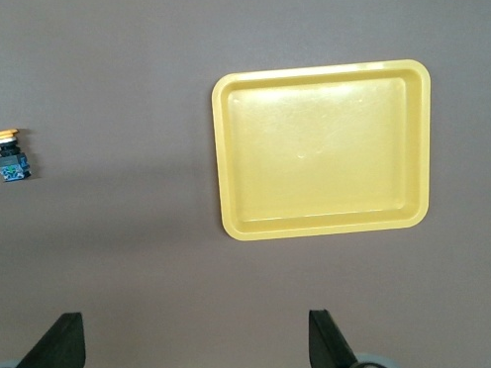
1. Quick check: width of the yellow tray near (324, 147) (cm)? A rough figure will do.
34
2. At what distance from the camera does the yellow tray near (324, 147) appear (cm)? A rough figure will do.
62
